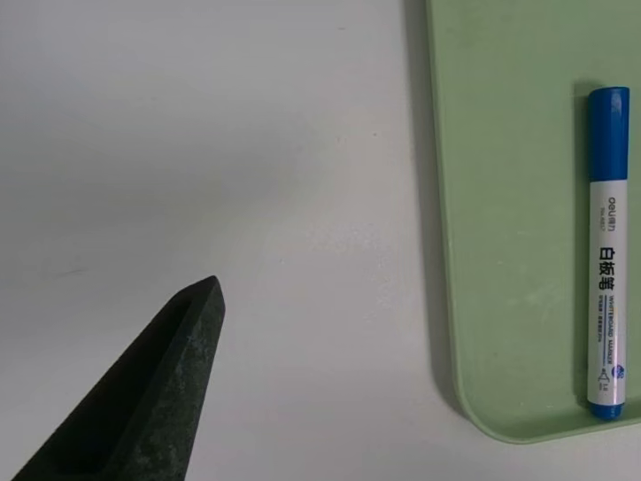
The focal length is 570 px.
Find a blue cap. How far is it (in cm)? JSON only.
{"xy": [609, 107], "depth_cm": 23.5}
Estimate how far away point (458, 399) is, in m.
0.250
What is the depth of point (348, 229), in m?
0.236
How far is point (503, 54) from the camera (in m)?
0.237
